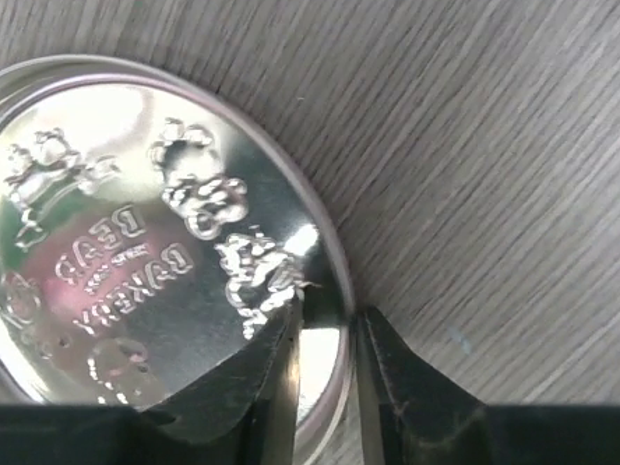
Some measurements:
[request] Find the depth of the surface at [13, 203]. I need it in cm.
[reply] about 16.8 centimeters
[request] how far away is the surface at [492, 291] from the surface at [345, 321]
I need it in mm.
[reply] about 39 millimeters
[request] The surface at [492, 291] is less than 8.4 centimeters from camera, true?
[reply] no
